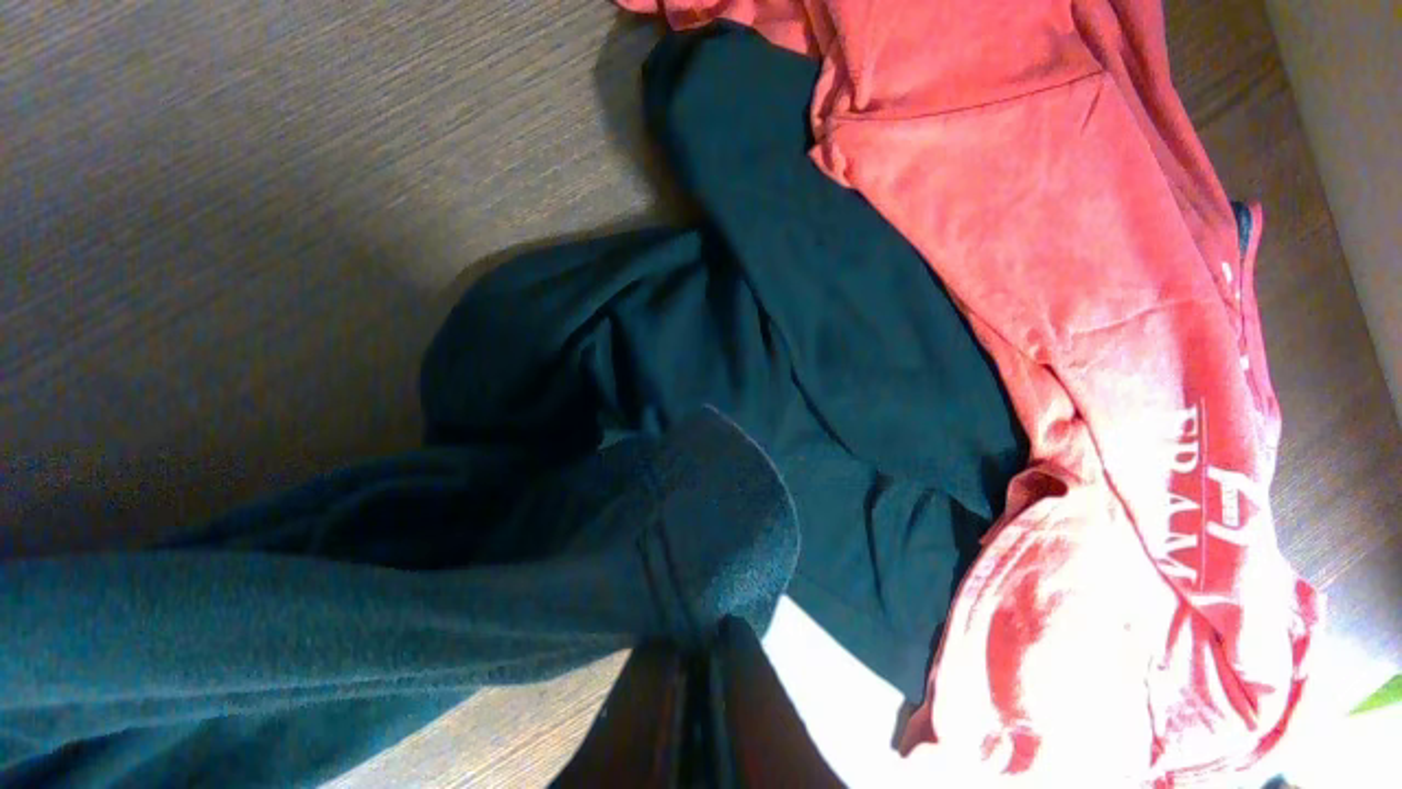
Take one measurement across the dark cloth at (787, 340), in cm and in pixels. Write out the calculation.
True span ≈ 22.3 cm
Edges: (600, 240), (1021, 466)
Apparent span = √((1021 - 600)² + (466 - 240)²) = 478 px
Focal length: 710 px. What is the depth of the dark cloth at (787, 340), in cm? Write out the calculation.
Distance from the camera = focal length × true span / apparent span = 710 × 22.3 / 478 = 33.1 cm
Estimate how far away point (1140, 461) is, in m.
0.360
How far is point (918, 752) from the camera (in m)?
0.376
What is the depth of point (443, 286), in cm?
30.5
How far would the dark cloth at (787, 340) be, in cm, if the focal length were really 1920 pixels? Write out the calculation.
Distance from the camera = focal length × true span / apparent span = 1920 × 22.3 / 478 = 89.6 cm
